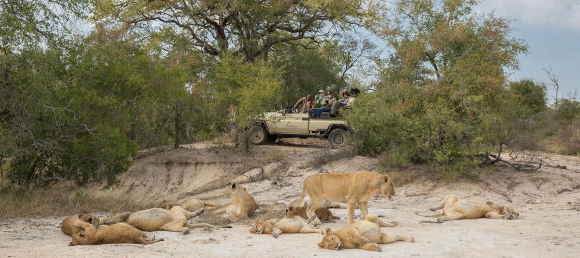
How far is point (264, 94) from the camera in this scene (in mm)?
19766

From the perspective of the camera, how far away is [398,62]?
24016 mm

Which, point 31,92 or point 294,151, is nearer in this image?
point 31,92

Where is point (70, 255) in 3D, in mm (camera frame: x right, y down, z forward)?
(-2742, 1579, 6879)

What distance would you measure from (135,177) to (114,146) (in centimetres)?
428

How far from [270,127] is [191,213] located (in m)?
10.9

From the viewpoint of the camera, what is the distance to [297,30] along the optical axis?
1117 inches

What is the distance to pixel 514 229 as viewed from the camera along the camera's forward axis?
8.81 metres

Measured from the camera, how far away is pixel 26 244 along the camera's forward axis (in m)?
7.66

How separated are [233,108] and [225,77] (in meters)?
2.20

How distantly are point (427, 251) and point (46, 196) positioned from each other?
29.4ft

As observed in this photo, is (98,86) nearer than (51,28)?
No

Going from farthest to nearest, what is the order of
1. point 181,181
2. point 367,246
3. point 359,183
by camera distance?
point 181,181
point 359,183
point 367,246

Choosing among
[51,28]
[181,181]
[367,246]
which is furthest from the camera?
[181,181]

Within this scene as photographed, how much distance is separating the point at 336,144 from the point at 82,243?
12423 millimetres

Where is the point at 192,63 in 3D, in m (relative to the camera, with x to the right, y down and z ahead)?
(-4.63, -3.11, 26.09)

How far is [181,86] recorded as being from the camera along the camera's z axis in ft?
64.3

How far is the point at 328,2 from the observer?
84.8 ft

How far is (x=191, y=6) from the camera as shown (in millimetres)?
27000

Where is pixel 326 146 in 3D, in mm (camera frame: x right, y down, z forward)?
(1197, 594, 18188)

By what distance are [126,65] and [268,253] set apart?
1058 centimetres

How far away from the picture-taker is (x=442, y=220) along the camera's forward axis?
9.77 meters
